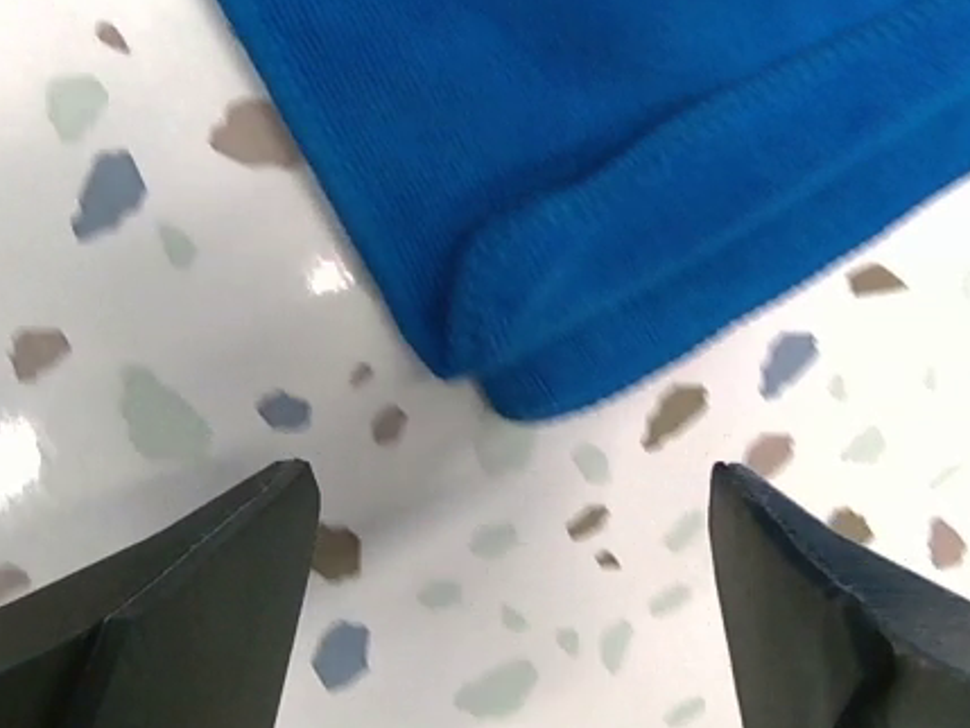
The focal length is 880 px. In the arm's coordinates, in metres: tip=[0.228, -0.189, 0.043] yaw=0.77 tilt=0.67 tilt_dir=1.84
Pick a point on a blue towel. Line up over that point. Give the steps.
Blue towel: pixel (611, 53)
Where the gripper would land: (451, 408)
Offset right in the picture ≈ 0.031 m
Offset up in the picture ≈ 0.070 m
Picture right, in the arm's axes = (cos(yaw), sin(yaw)) = (cos(0.77), sin(0.77)) = (0.718, 0.696)
Picture up, in the arm's axes = (-sin(yaw), cos(yaw)) = (-0.696, 0.718)
Move = offset right × picture right + offset up × picture up = 0.031 × (0.718, 0.696) + 0.070 × (-0.696, 0.718) = (-0.026, 0.072) m
Goal = tip + move = (0.228, -0.189) + (-0.026, 0.072) = (0.202, -0.117) m
Distance to move = √((-0.026)² + 0.072²) = 0.077 m
Lined up to begin with (within 0.02 m)? 0.077 ≥ 0.02, so no
